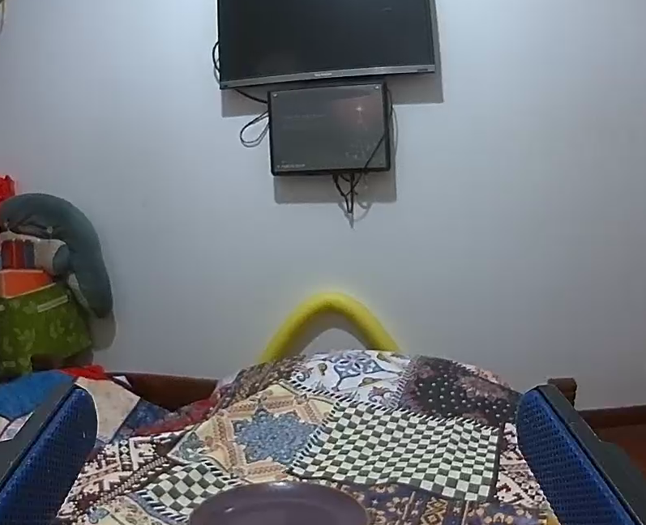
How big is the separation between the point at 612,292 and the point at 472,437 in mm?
1185

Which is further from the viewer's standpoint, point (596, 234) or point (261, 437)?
point (596, 234)

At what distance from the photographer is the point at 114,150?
1794 millimetres

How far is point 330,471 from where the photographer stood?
2.076 feet

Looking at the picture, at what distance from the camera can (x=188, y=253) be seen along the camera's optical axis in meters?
1.805

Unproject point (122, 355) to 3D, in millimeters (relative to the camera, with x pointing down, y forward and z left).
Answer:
(388, 1938, 825)

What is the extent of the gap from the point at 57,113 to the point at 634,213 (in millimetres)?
2257

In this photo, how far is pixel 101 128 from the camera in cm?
179.0

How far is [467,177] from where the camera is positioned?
5.199ft

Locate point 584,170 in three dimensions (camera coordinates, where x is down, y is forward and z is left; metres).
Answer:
(-0.303, 1.502, -0.881)

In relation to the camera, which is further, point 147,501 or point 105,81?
point 105,81

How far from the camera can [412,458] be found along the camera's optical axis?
25.52 inches

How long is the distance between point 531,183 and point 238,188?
1.003m

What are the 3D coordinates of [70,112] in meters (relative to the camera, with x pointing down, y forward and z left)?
(-0.615, 1.806, 1.030)

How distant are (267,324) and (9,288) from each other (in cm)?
94.9

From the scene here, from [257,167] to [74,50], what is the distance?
97.3 cm

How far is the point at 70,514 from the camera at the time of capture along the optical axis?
48.0 cm

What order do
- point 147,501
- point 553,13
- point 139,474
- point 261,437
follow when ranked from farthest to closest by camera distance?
point 553,13 > point 261,437 > point 139,474 > point 147,501

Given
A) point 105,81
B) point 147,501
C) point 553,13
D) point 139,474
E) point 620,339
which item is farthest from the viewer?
point 105,81

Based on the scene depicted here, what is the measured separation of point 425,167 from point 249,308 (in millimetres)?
795

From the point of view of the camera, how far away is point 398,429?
72.7cm

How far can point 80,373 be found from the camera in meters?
1.234

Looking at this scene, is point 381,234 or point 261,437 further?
point 381,234
